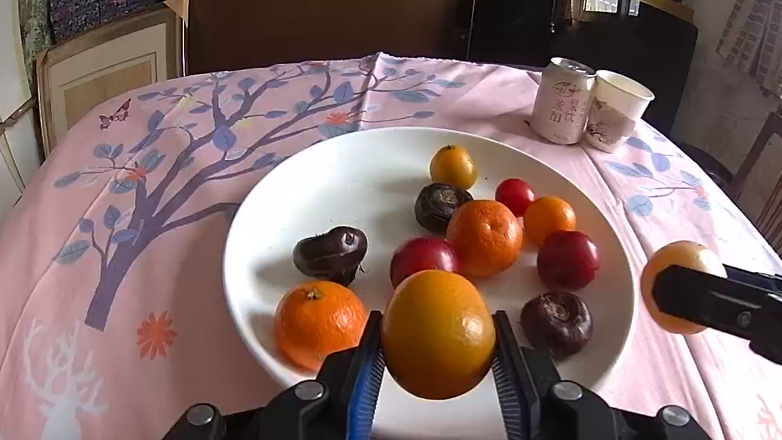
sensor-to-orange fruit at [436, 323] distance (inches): 3.8
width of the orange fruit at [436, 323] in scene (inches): 1.3
